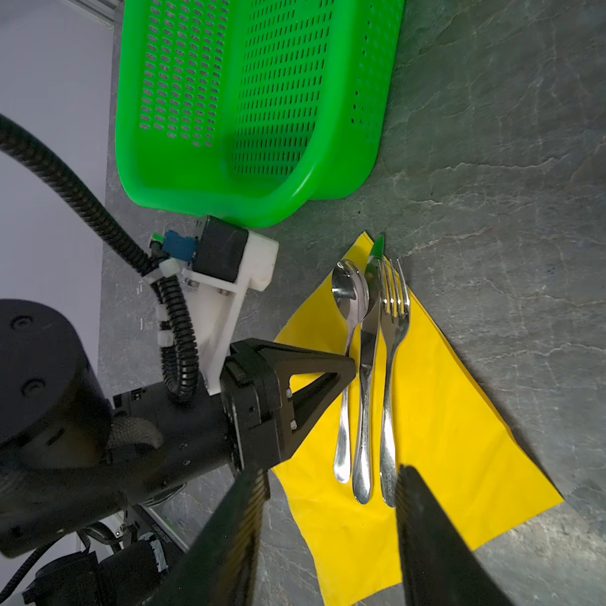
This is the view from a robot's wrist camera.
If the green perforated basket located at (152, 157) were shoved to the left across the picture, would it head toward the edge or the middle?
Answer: the edge
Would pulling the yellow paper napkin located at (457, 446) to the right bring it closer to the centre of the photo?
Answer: no
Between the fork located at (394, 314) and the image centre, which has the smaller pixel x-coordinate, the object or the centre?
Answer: the centre
